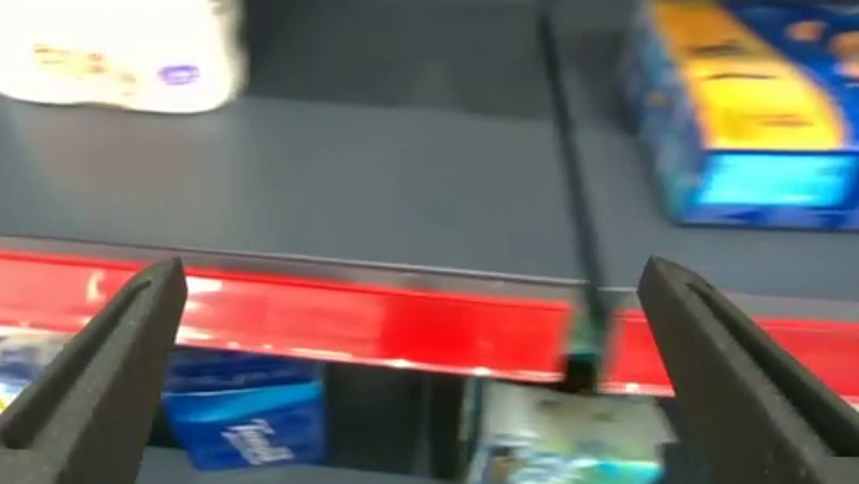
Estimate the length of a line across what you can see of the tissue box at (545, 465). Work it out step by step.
True span ~ 14.3 cm
Opposite edges: (471, 457), (657, 478)
Span in pixels = sqrt((657 - 471)**2 + (478 - 457)**2) = 187 px
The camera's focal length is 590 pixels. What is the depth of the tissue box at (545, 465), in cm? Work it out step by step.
Depth = focal length * true span / span in pixels = 590 * 14.3 / 187 = 45.1 cm
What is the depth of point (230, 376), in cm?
55.7
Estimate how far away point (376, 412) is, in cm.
70.5
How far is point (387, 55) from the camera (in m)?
0.409
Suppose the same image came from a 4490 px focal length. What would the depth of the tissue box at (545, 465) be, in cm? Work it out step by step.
Depth = focal length * true span / span in pixels = 4490 * 14.3 / 187 = 343.4 cm
